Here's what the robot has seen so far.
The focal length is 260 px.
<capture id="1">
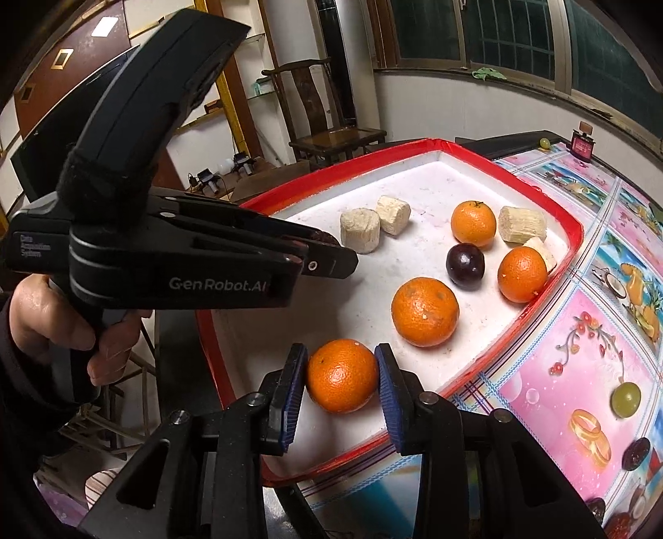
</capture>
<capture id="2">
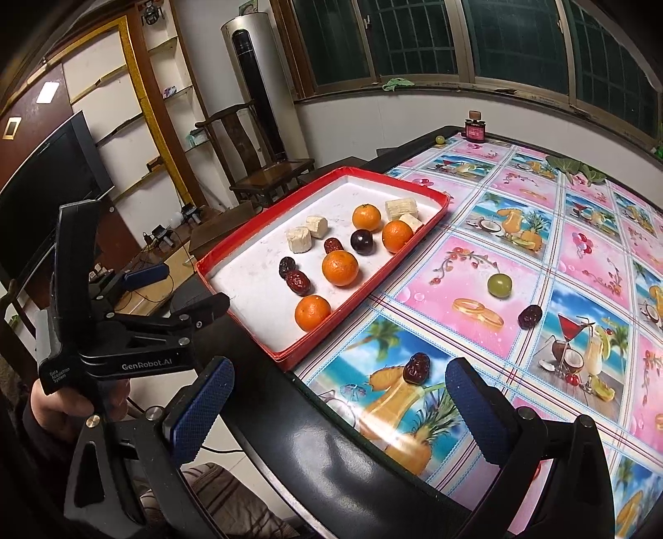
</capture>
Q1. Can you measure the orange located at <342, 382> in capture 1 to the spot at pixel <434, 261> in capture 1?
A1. Looks like 0.116 meters.

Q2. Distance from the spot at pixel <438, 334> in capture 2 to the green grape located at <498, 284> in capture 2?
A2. About 0.081 meters apart.

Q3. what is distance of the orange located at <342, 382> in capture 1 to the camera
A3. Roughly 0.098 meters.

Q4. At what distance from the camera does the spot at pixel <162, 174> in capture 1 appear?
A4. Looks like 1.417 meters.

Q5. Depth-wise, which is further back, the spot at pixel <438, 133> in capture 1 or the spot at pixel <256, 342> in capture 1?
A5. The spot at pixel <438, 133> in capture 1 is more distant.

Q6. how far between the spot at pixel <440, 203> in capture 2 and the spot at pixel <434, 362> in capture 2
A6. I get 0.232 meters.

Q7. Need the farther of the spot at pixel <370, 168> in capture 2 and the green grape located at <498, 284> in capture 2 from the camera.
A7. The spot at pixel <370, 168> in capture 2, I'd say.

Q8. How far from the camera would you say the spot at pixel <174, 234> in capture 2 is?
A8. The depth is 1.558 meters.

